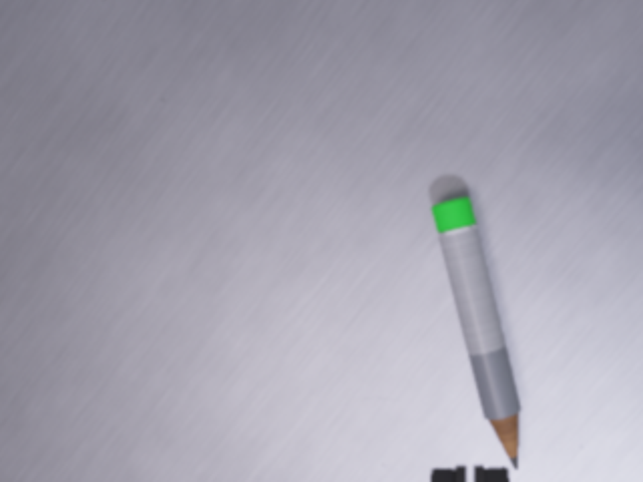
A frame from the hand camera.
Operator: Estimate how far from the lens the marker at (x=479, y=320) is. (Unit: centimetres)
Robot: Approximately 28.8 cm
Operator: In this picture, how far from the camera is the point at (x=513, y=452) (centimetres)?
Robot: Approximately 29.2 cm
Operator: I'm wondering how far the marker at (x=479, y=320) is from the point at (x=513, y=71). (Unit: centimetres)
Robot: Approximately 10.8 cm
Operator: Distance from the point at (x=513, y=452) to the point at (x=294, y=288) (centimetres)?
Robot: Approximately 12.4 cm
